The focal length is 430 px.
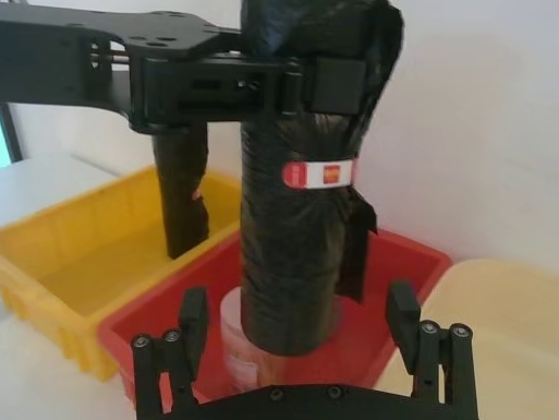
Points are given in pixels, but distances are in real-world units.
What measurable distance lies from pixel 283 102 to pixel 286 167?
3.0cm

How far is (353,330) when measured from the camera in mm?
393

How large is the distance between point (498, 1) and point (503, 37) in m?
0.025

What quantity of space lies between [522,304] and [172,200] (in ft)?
1.096

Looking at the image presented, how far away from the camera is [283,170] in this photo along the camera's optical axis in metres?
0.161

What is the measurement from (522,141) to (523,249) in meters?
0.093

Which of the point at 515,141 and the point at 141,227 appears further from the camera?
the point at 141,227

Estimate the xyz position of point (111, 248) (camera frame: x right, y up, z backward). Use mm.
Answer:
(-192, -43, -489)

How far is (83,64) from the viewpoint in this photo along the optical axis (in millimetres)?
135

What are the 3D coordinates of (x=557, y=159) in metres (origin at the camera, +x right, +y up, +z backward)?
(0.208, 0.038, -0.319)

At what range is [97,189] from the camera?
18.42 inches

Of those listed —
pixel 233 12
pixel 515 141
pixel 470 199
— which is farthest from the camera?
pixel 233 12

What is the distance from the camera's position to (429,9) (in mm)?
327

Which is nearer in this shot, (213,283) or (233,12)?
(213,283)

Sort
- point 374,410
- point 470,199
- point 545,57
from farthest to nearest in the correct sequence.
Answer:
1. point 470,199
2. point 545,57
3. point 374,410

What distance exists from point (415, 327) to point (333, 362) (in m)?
0.230

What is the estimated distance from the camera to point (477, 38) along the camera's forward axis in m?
0.317

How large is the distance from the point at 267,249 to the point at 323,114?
61 millimetres

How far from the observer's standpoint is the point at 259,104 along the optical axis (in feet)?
0.447

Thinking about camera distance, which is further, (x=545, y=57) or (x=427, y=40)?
(x=427, y=40)

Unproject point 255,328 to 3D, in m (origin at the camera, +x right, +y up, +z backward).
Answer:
(-0.011, -0.056, -0.203)

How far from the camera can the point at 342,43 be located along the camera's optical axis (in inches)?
5.55

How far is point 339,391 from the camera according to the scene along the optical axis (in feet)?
0.366
